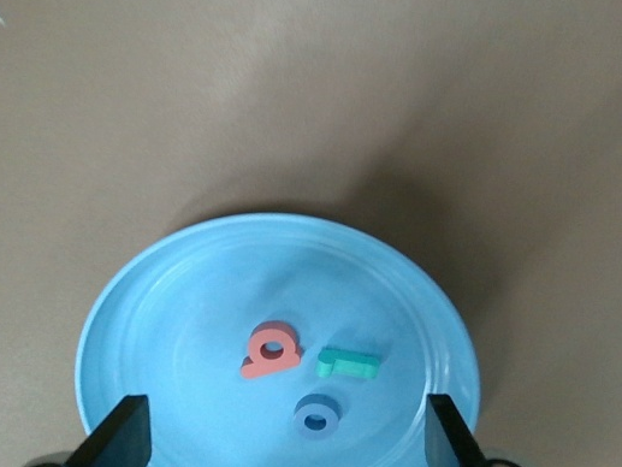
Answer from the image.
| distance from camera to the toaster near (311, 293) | No toaster in this image |
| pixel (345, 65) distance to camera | 7.9 inches |
